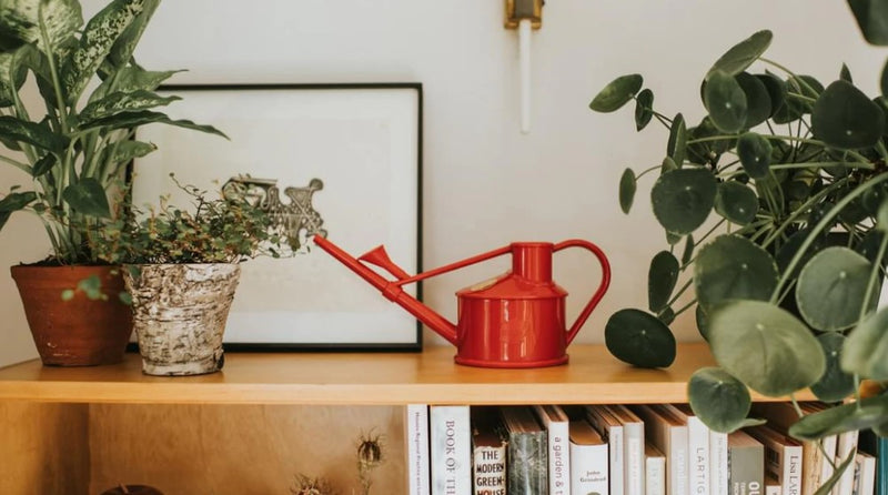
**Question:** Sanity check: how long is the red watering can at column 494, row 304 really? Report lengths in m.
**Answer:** 0.300

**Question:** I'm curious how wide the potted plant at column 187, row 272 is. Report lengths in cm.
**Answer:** 20.3

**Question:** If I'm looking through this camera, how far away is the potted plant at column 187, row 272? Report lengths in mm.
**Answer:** 1072

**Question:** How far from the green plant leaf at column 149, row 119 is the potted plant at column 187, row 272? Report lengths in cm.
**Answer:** 15.8

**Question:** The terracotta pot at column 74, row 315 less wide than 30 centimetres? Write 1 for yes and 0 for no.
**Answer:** 1

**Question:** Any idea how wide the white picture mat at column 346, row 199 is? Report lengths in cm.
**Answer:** 35.6

